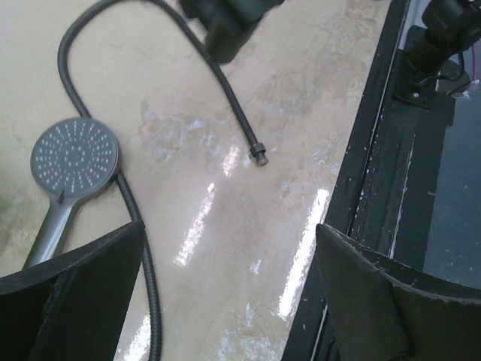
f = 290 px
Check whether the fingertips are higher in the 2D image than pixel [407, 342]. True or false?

true

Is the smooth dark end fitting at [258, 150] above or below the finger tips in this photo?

above

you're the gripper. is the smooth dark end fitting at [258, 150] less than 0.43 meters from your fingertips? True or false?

true

